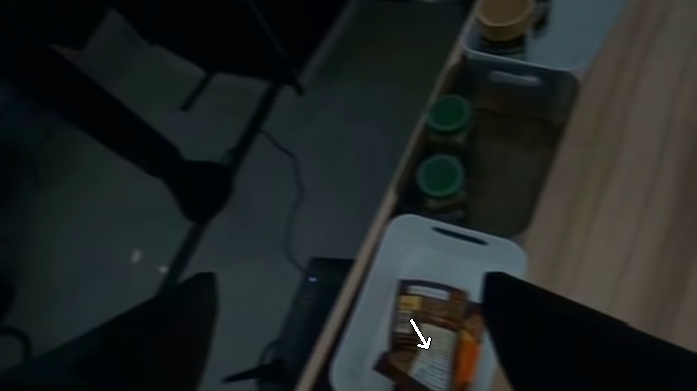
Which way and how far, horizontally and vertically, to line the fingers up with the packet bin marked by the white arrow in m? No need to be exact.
0.10 m to the right, then 0.22 m down
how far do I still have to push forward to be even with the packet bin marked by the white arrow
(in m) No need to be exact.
approx. 0.28 m
